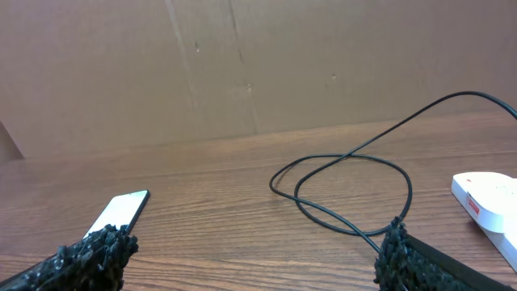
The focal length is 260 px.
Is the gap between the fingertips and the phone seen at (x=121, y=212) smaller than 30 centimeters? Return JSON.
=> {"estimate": false}
